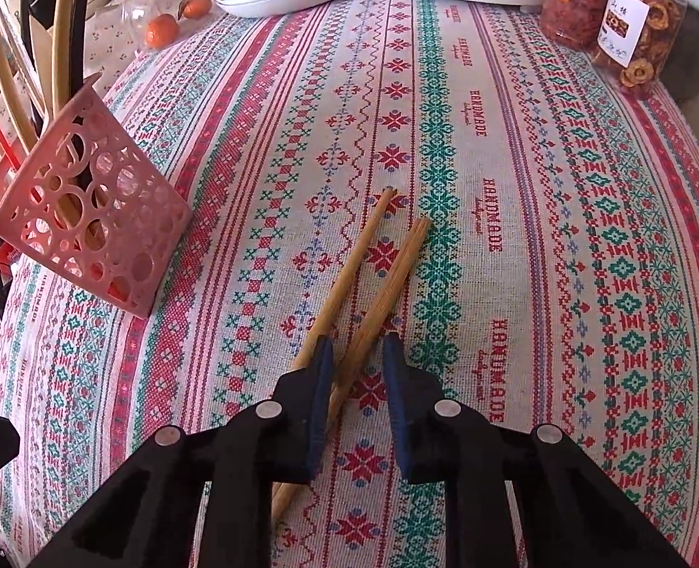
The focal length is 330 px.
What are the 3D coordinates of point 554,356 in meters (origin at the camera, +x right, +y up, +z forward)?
(0.081, -0.030, 0.113)

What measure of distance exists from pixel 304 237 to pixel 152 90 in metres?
0.25

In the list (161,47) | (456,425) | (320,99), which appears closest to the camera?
(456,425)

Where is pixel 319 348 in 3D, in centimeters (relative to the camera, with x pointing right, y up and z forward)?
(-1.0, -2.2, 11.1)

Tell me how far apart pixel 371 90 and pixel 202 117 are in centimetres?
12.3

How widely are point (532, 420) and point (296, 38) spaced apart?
1.011ft

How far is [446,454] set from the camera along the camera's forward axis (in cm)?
6.8

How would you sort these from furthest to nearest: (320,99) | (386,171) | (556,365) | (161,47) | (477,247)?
(161,47) > (320,99) > (386,171) > (477,247) > (556,365)

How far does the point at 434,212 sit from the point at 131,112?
11.28 inches

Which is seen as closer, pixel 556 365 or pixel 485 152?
pixel 556 365

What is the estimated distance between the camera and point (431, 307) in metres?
0.13

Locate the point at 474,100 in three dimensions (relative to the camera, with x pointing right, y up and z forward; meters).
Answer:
(0.074, 0.109, 0.167)

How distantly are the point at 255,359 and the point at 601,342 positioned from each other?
14.8cm

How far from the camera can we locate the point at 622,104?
0.496 ft

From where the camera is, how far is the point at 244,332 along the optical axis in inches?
5.47

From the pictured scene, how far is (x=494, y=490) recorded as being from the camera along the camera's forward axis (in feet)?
0.17

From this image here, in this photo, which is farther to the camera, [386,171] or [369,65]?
[369,65]

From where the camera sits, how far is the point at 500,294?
0.415 ft

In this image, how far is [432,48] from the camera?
0.627ft

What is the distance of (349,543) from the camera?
100mm

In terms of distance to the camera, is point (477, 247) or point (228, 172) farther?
point (228, 172)

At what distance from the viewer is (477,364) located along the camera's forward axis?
11.8cm

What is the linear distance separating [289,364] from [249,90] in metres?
0.19
